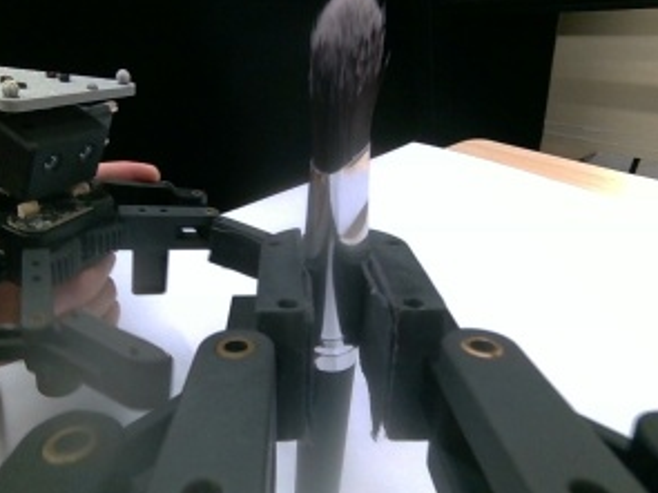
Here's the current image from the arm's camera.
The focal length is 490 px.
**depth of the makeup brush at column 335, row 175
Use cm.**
about 8.7 centimeters

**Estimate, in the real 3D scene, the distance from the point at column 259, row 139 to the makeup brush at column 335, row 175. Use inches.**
about 45.5 inches

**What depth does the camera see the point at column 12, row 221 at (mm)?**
about 179 millimeters

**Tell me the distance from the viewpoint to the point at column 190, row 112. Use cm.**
about 107.5 centimeters

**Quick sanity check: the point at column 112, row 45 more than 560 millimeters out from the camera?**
yep

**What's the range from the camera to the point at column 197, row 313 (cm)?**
about 35.8 centimeters

